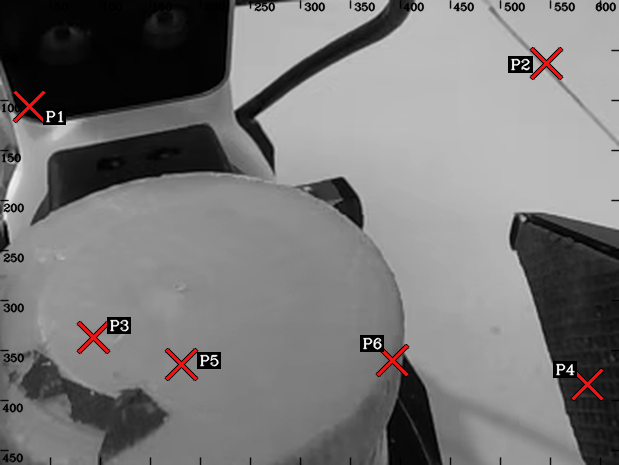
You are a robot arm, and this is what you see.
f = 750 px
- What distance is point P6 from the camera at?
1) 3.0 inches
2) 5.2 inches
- 1
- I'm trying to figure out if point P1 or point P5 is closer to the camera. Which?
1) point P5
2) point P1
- 1
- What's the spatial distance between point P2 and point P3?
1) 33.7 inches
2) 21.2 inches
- 2
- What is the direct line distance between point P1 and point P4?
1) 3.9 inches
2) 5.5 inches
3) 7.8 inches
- 1
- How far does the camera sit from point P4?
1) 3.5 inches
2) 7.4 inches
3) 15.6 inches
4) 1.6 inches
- 1
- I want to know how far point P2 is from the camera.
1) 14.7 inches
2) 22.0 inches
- 2
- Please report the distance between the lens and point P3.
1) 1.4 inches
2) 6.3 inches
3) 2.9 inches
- 3
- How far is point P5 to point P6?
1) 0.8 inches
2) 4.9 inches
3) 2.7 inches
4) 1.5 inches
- 1
